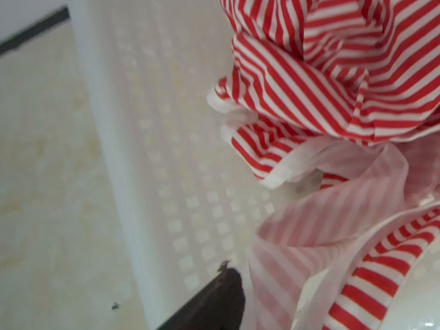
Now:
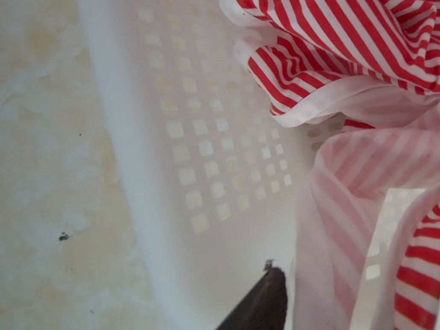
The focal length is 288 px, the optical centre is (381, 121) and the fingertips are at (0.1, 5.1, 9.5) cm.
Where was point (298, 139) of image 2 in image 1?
[287, 196]
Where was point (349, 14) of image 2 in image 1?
[296, 90]
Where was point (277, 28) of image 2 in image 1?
[249, 110]
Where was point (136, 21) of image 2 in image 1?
[140, 129]
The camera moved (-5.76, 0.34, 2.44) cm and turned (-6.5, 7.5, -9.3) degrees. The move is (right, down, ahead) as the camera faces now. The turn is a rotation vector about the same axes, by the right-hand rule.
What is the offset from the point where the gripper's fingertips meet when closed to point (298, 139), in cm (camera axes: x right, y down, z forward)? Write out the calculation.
Same point in image 1: (287, 196)
Lens distortion: small
Without the rotation = (287, 196) rotated by (6.5, -7.5, 9.3) degrees = (237, 146)
Shift in x = 237 - 298 = -61 px
Pixels from centre = 237 - 381 = -144 px
Depth = (focal length · move right - pixels from centre · move ahead) / shift = (288 · (-5.76) - (-144) · 2.44) / (-61) = (-1658.88 - (-351.36)) / (-61) = -1307.52 / (-61) = 21.4 cm
Right of the camera = (x - centre x) · depth / focal length = (298 - 381) · 21.4 / 288 = -6.2 cm
Down from the camera = (y - centre y) · depth / focal length = (139 - 121) · 21.4 / 288 = 1.3 cm
From the fingertips = (right, down, depth) - fingertips = (-6.2, 1.3, 21.4) - (0.1, 5.1, 9.5) = (-6.3, -3.8, 11.9) cm
Between the fingers? no
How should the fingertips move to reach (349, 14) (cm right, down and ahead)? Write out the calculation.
Same point in image 1: (296, 90)
Lens distortion: small
Without the rotation = (296, 90) rotated by (6.5, -7.5, 9.3) degrees = (260, 37)
Shift in x = 260 - 349 = -89 px
Pixels from centre = 260 - 381 = -121 px
Depth = (focal length · move right - pixels from centre · move ahead) / shift = (288 · (-5.76) - (-121) · 2.44) / (-89) = (-1658.88 - (-295.24)) / (-89) = -1363.64 / (-89) = 15.3 cm
Right of the camera ≈ -1.7 cm
Down from the camera ≈ -5.3 cm
From the fingertips = (right, down, depth) - fingertips = (-1.7, -5.3, 15.3) - (0.1, 5.1, 9.5) = (-1.8, -10.4, 5.8) cm
Between the fingers? no
